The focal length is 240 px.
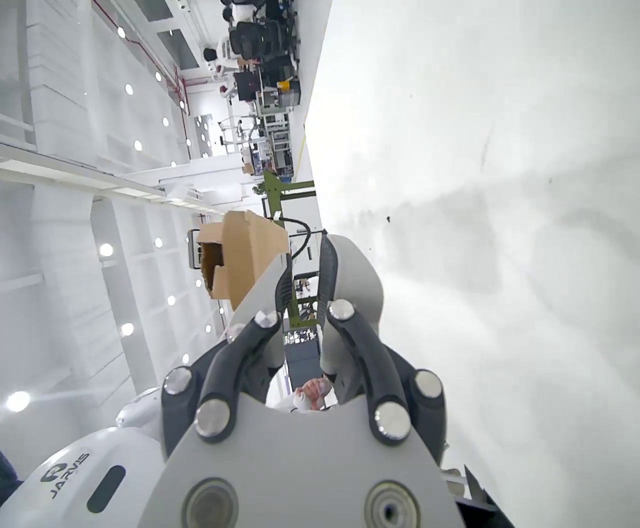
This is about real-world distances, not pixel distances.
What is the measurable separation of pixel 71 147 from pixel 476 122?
5211mm

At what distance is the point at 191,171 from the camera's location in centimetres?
458.7

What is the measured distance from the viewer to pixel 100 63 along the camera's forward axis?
3718 millimetres

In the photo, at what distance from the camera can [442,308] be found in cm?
22.4

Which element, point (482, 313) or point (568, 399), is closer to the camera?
point (568, 399)

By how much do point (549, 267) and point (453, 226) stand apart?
0.078 meters

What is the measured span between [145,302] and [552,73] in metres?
5.698

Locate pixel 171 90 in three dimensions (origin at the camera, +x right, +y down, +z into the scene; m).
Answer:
(-3.623, -3.950, 5.498)

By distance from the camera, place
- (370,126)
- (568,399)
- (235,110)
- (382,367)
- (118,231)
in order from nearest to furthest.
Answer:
(382,367), (568,399), (370,126), (118,231), (235,110)

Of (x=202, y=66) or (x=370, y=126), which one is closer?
(x=370, y=126)

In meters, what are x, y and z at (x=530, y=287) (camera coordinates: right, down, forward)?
(0.122, 0.020, 0.130)

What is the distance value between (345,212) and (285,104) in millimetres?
3298

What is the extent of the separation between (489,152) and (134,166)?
5.984m

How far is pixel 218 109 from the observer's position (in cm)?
561.4

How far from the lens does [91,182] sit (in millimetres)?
3569

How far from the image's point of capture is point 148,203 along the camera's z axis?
4898 mm

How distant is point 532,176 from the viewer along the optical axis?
117mm

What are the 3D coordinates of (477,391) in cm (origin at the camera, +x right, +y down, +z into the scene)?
(13.6, 11.9, 19.4)

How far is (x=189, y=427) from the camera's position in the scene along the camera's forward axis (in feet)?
0.179

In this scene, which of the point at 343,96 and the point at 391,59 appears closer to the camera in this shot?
the point at 391,59

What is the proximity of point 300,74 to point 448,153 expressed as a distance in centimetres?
337.0

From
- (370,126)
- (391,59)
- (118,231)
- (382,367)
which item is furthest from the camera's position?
(118,231)

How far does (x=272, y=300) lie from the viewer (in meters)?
0.095
